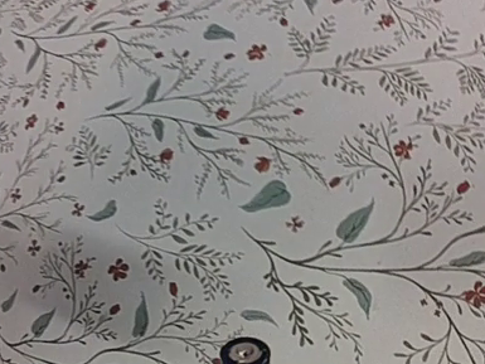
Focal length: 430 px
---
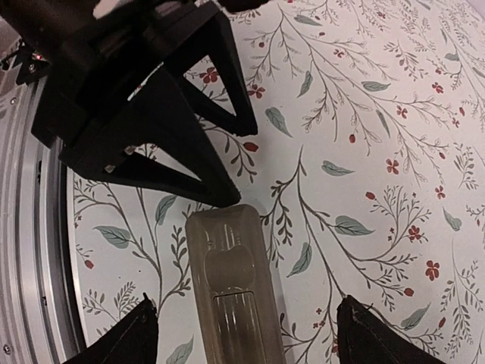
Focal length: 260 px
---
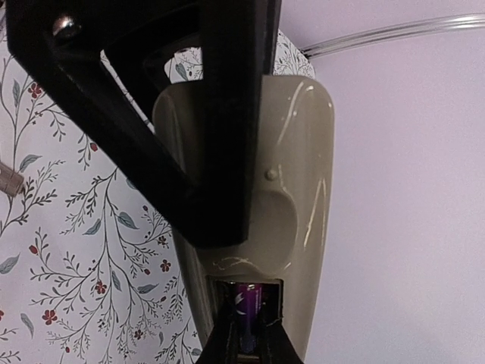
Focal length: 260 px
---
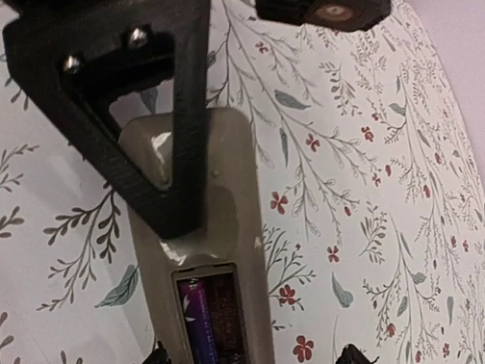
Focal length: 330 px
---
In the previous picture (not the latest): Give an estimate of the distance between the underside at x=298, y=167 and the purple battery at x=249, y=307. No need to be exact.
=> I'd say 5 centimetres.
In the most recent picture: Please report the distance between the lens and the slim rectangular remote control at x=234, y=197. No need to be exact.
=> It's about 11 centimetres away.
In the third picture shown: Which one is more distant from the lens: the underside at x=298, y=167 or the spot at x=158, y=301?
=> The spot at x=158, y=301 is deeper.
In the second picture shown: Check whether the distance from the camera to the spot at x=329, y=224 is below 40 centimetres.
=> Yes
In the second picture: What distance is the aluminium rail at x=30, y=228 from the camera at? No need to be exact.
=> About 18 centimetres.
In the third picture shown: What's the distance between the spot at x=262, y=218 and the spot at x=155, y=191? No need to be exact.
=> It's about 3 centimetres.
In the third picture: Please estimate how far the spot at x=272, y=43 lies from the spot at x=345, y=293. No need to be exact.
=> Close to 65 centimetres.
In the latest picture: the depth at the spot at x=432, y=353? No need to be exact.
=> Approximately 25 centimetres.
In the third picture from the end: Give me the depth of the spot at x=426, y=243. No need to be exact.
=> Maybe 17 centimetres.
